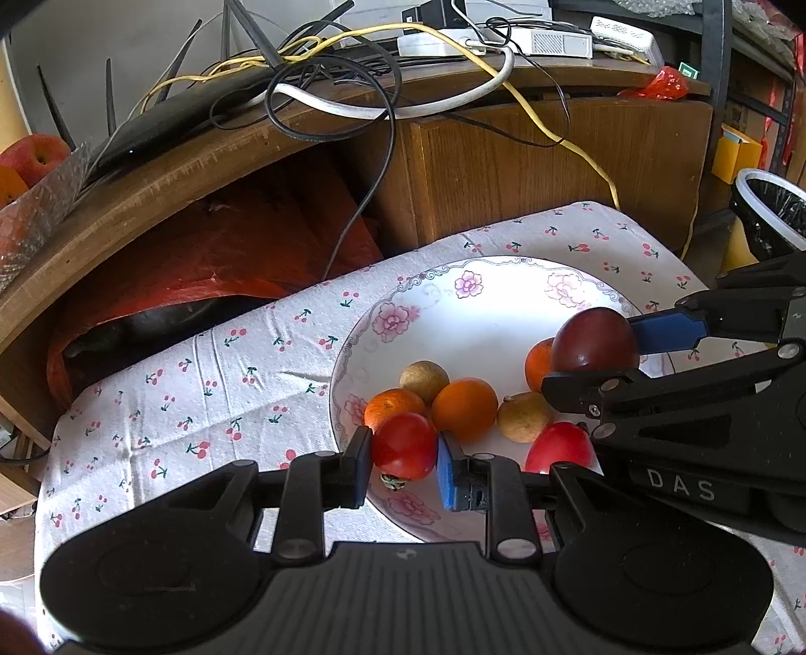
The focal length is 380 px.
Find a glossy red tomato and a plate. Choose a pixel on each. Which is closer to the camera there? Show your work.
Glossy red tomato: at (404, 442), depth ≈ 14.5 cm
Plate: at (474, 317), depth ≈ 23.6 cm
Compare the depths: 14.5 < 23.6
Closer: glossy red tomato
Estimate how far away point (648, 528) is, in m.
0.06
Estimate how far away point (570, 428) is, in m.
0.15
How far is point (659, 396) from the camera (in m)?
0.09
